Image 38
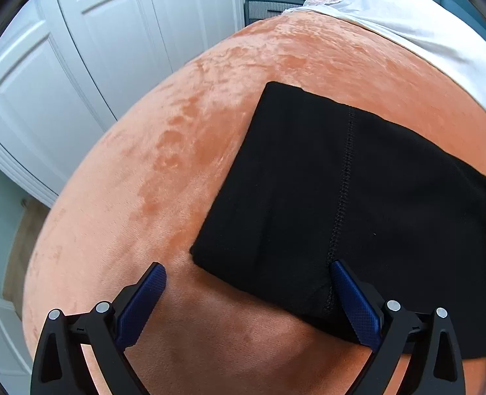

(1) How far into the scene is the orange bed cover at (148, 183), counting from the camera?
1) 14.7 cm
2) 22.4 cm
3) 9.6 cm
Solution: 1
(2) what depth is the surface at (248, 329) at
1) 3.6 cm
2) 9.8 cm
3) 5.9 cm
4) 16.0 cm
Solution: 2
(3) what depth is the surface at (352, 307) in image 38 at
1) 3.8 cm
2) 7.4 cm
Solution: 2
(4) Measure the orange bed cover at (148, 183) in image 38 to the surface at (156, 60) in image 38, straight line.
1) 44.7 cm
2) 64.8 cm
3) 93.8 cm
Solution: 3
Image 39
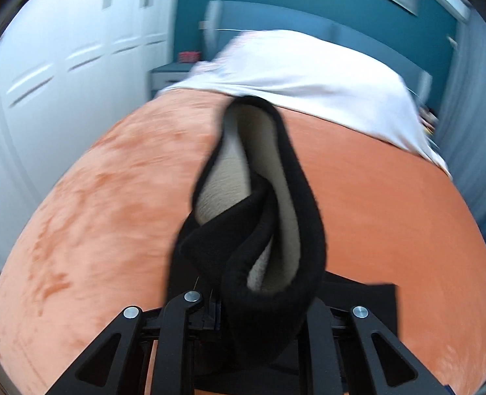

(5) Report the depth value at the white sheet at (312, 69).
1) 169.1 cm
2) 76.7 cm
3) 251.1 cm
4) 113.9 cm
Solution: 2
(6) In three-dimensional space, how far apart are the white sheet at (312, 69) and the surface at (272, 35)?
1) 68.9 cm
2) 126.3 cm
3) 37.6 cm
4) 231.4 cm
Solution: 3
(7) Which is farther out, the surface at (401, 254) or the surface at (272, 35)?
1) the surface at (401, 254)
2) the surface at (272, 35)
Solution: 2
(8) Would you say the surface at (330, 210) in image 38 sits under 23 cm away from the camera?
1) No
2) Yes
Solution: 2
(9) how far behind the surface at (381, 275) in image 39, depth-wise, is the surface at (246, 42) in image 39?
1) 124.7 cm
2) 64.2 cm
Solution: 2
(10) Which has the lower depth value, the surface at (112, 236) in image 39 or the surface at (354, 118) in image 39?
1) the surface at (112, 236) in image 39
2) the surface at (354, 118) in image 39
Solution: 1
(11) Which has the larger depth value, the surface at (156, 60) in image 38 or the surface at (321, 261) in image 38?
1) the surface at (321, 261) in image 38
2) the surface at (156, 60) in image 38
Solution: 2
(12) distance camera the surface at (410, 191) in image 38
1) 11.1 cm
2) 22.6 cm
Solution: 1
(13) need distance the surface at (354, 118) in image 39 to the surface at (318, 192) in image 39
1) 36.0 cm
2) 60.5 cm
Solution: 2
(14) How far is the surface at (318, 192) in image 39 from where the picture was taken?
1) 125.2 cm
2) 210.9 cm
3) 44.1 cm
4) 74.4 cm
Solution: 3
